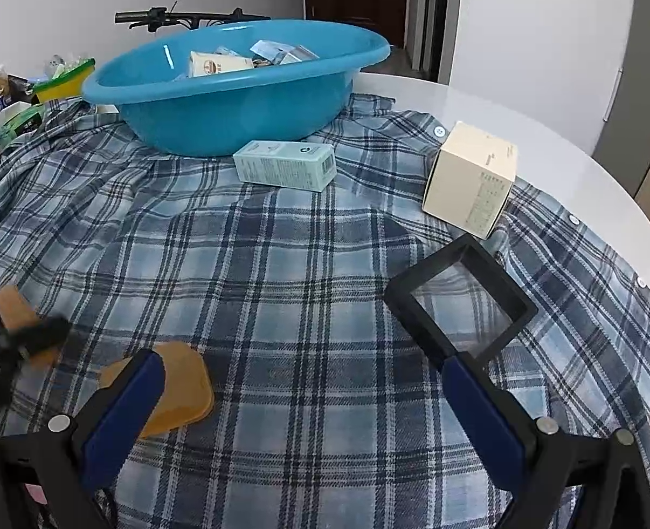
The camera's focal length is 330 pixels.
Question: Compute the depth of the cream box at (471, 179) in camera coordinates. Answer in a sentence.
Answer: The cream box at (471, 179) sits about 20.3 cm away.

Question: How much distance lies between the blue basin at (239, 112) and the mint carton at (284, 164), point to point? Answer in a sentence.
Answer: My estimate is 6.2 cm.

Question: What is the distance between the camera and the blue basin at (239, 112)? Tell me briefly.
Answer: Somewhere near 23.9 cm.

